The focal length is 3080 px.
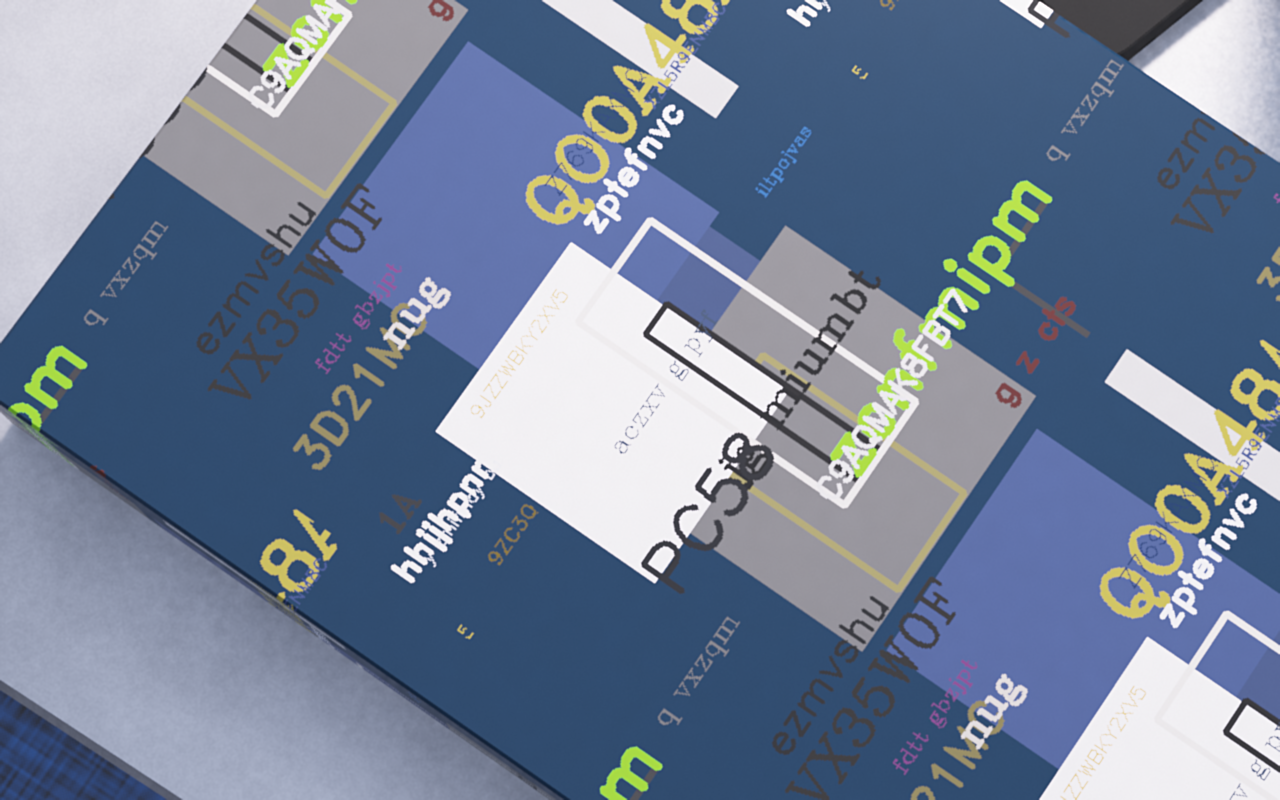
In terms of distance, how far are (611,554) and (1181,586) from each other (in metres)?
0.122

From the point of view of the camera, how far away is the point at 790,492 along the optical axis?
66.0 centimetres

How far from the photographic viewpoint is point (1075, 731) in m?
0.653

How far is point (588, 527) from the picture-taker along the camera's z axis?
65.7 centimetres

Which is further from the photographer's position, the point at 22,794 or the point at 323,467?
the point at 22,794

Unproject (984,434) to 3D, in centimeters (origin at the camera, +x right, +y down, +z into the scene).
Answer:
(7.4, 0.7, 66.3)

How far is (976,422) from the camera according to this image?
0.664 meters

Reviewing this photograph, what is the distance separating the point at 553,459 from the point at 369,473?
39 mm

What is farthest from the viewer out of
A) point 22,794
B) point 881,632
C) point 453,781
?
point 22,794

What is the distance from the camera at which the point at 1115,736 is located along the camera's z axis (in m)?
0.653

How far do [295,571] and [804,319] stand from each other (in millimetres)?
122

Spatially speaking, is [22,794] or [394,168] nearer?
[394,168]

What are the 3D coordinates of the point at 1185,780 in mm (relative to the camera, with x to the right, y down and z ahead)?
(116, 81, 652)

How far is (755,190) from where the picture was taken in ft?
2.201

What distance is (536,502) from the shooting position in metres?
0.658

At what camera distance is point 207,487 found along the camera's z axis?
2.154 feet

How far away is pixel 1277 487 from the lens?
0.664m

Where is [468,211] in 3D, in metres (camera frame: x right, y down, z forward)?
(-0.037, -0.041, 0.668)

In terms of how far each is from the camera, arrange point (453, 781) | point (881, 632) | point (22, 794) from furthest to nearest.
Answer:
point (22, 794) → point (453, 781) → point (881, 632)

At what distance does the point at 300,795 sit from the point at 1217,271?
0.237 metres

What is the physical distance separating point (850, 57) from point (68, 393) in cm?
18.5

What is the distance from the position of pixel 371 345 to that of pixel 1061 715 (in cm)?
16.7
